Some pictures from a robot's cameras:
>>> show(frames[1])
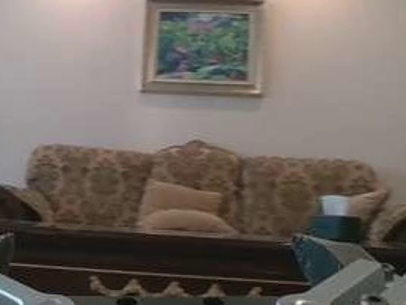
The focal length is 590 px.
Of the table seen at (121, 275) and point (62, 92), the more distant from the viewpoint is point (62, 92).
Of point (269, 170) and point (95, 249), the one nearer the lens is point (95, 249).
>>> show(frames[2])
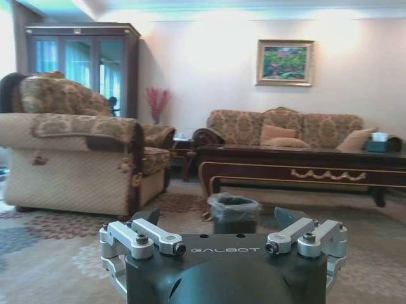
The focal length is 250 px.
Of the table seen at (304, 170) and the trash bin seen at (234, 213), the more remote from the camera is the table.
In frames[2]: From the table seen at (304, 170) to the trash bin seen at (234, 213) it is 0.7m.
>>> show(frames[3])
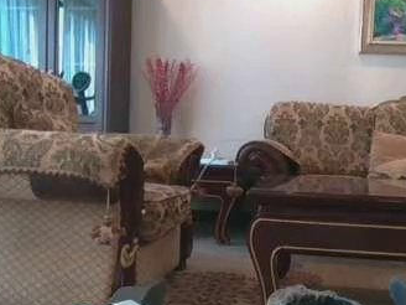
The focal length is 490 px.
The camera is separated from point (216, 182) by 3.1m.
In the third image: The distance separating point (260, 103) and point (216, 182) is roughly 1.0m.
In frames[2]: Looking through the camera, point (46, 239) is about 1.3m away.
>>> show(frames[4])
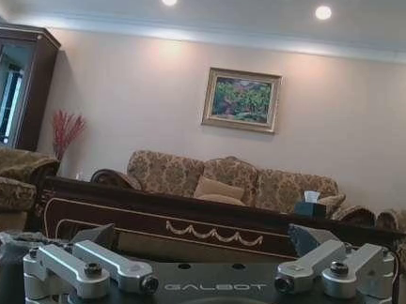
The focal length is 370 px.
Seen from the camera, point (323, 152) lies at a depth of 3.9m.
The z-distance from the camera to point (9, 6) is 4.3m.
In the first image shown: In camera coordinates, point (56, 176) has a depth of 3.5m.
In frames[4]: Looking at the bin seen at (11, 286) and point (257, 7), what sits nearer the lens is the bin seen at (11, 286).
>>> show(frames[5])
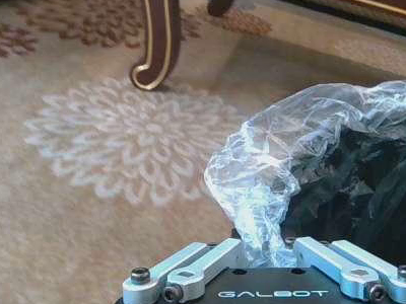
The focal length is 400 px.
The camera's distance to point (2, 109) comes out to 0.8m.
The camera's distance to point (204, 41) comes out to 1.3m.
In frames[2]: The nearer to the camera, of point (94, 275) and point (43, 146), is point (94, 275).
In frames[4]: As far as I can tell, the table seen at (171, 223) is 1.7m from the camera.
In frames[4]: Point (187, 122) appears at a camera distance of 4.0m.
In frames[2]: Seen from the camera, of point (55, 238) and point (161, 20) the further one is point (161, 20).
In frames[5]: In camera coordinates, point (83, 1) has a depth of 1.4m.
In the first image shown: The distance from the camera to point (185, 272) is 1.6m.
